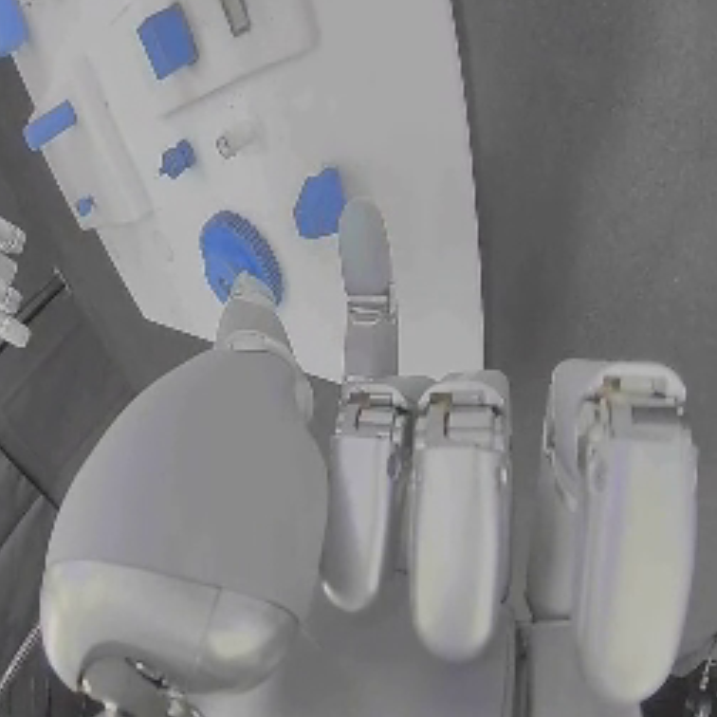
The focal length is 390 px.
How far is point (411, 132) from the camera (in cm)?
12.7
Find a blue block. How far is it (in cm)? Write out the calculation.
Pixel: (166, 35)
Endpoints: (157, 14), (178, 67)
Size in pixels = sqrt((178 - 157)^2 + (67 - 14)^2) = 57 px
Physical size: about 2.1 cm
Depth = focal length * physical size / size in pixels = 390 * 2.1 / 57 = 14.4 cm
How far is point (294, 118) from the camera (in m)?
0.152
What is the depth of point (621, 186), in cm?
9.5
